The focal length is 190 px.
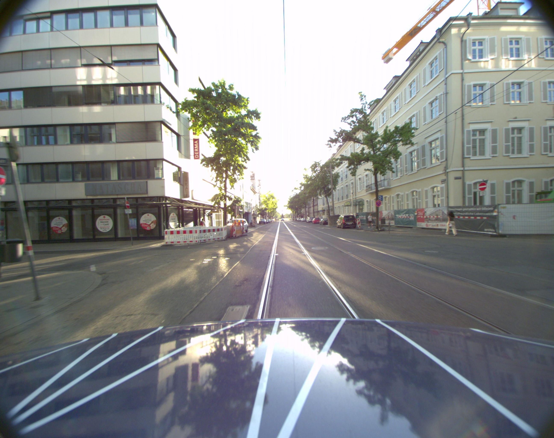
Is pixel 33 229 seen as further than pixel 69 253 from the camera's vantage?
Yes

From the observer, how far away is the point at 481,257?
7.09m

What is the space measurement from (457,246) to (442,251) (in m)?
1.64

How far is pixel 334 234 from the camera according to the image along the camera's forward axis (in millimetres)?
17562

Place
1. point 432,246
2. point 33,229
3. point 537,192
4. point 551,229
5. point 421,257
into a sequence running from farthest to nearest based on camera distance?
point 33,229 → point 537,192 → point 551,229 → point 432,246 → point 421,257

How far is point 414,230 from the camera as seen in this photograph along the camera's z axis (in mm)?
18547

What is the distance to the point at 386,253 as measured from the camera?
857 cm

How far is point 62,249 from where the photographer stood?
1415 cm

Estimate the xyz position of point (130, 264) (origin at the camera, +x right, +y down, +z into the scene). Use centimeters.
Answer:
(-617, 182, 815)

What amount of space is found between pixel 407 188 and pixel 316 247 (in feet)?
53.1

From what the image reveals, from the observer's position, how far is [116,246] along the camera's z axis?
14.7m

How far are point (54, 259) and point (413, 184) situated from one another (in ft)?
91.0

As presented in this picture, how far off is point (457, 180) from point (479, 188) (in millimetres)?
1786

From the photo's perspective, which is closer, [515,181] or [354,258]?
[354,258]

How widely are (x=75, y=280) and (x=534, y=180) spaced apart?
28.2 meters

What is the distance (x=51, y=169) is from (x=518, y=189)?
39.6m

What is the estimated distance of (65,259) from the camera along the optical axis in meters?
9.92

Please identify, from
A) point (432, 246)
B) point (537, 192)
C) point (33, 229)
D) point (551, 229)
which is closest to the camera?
point (432, 246)

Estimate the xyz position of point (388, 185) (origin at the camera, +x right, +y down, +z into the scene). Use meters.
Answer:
(13.79, -4.40, 24.26)

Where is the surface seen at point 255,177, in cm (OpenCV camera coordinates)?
(-888, -1698, 7587)

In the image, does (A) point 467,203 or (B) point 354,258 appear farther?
(A) point 467,203

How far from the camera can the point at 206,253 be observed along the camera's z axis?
9.98m

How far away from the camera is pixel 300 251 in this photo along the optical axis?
9622mm
